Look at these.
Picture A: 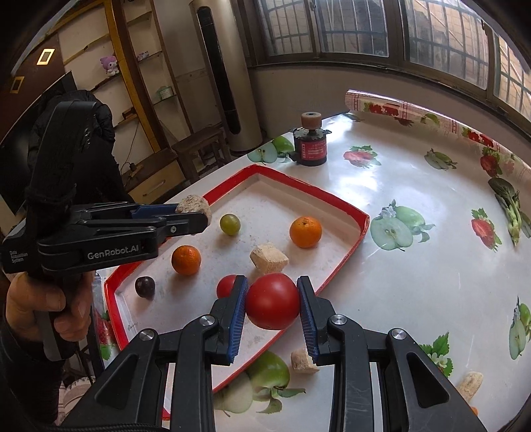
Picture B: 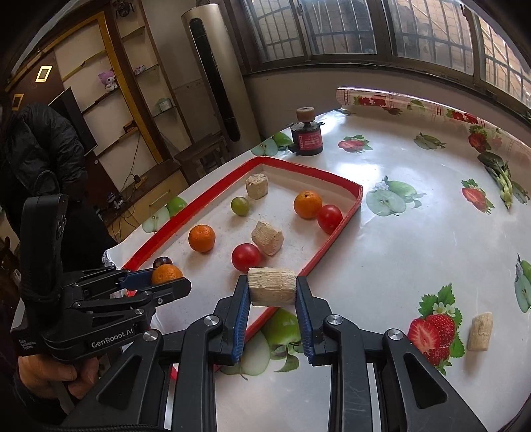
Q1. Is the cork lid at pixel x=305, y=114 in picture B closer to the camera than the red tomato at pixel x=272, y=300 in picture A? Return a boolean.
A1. False

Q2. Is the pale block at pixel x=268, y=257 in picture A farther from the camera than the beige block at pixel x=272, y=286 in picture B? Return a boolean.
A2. True

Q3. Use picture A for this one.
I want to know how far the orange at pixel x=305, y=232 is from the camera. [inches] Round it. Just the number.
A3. 8

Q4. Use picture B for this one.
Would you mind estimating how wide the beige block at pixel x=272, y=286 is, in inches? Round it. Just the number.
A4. 1

